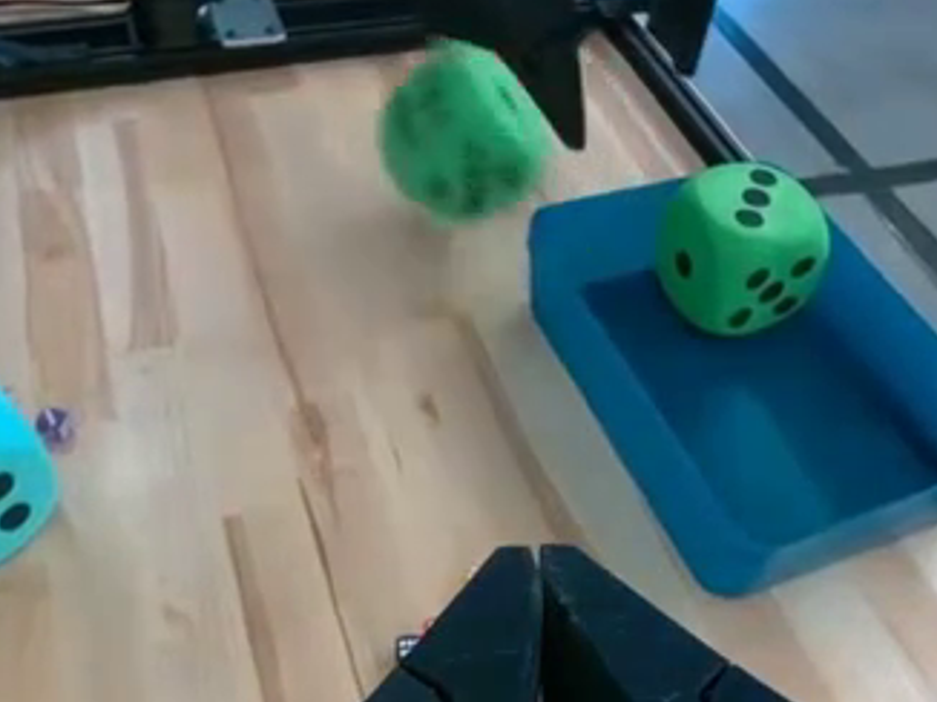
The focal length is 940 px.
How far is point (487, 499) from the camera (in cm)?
51.4
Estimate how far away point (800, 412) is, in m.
0.563
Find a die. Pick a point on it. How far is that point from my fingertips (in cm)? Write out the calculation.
Where the fingertips would meet: pixel (556, 596), depth ≈ 10.9 cm
Die: pixel (742, 240), depth ≈ 54.3 cm
Forward = object depth − fingertip depth = 54.3 − 10.9 = 43.4 cm
Right of the fingertips ≈ 15.1 cm
Down from the fingertips ≈ -13.3 cm
Straight-line distance = √(forward² + right² + down²) = √(43.4² + 15.1² + (-13.3)²) = 47.8 cm
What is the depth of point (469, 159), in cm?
57.6
